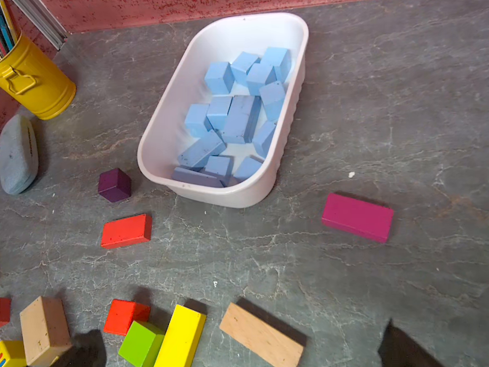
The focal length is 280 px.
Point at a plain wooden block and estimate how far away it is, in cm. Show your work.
Pixel: (251, 332)
Endpoints: (224, 316), (298, 363)
Size in the image = √((298 - 224)² + (363 - 316)²) = 88 px
Real size ≈ 7.3 cm
Distance from the camera = focal length × real size / size in the image = 280 × 7.3 / 88 = 23.2 cm
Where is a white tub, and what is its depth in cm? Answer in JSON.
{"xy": [256, 32], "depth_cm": 38.7}
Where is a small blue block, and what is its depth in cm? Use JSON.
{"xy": [220, 74], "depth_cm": 39.6}
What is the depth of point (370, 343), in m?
0.236
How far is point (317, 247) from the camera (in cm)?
28.4
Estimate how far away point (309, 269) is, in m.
0.277
